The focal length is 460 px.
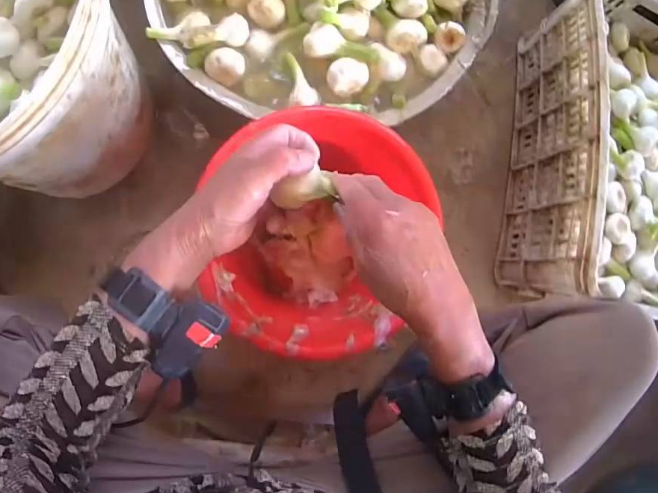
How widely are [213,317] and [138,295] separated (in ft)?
0.192

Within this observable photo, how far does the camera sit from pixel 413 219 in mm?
331

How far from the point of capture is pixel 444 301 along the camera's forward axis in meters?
0.329

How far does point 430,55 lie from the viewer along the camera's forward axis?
599 millimetres

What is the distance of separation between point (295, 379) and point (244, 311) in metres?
0.248

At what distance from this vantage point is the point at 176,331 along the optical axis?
0.328 meters

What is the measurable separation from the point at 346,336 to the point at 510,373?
0.630 feet

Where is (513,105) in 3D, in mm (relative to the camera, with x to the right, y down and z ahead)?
(368, -266, 815)

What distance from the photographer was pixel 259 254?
2.306ft

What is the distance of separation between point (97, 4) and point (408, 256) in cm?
37.0

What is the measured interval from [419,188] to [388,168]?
0.044 m

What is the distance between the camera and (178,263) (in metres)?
0.335

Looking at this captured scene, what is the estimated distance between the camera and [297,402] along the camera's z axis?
718 mm

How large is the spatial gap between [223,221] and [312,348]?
21.9cm

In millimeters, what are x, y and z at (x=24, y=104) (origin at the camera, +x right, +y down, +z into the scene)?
(-270, -124, 327)

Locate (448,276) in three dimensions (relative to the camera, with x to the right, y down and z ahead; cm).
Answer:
(8.9, 2.3, 33.4)

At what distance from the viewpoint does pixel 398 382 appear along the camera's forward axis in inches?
14.02

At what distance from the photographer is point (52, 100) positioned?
34.8 cm
